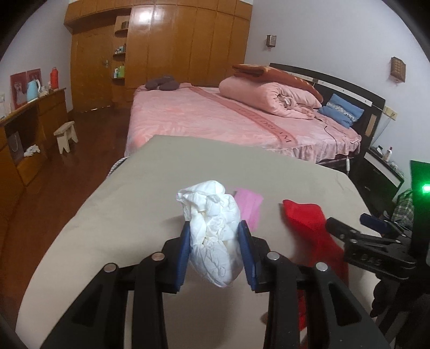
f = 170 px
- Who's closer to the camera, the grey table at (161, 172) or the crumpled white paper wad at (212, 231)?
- Looks like the crumpled white paper wad.
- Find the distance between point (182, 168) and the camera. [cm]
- The camera is 29.5 centimeters from point (182, 168).
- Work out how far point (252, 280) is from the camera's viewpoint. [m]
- 0.066 meters, roughly.
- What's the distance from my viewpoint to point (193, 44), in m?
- About 2.146 meters from the camera.
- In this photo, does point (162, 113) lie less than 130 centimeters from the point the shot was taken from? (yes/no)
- Yes.
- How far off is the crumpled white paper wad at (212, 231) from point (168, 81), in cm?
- I'd say 180.5 centimeters.
